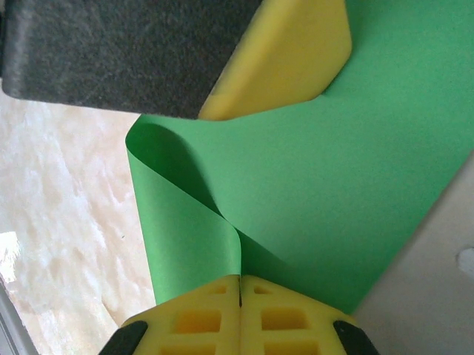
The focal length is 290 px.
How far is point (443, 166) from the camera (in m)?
0.065
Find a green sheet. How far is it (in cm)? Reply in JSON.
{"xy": [304, 196], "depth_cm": 8.3}
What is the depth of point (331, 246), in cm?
7.9
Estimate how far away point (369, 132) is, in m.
0.073
